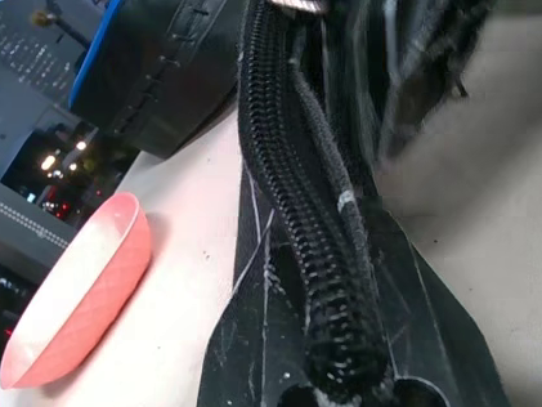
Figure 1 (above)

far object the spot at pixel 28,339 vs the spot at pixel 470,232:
the spot at pixel 28,339
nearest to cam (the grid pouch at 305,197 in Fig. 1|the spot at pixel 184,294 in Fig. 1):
the grid pouch at 305,197 in Fig. 1
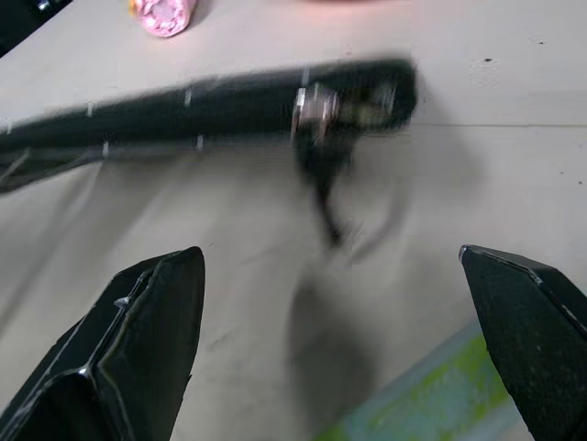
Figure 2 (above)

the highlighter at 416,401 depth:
10.4 centimetres
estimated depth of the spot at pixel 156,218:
19.3 centimetres
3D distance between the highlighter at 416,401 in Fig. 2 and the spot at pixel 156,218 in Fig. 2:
15.0 centimetres
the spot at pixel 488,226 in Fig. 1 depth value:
12.5 centimetres
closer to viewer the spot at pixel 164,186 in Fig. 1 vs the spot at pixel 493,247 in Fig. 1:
the spot at pixel 493,247 in Fig. 1
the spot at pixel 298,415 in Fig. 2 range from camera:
11.3 centimetres
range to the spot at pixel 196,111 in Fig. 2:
12.6 centimetres
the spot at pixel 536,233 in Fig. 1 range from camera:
11.3 centimetres
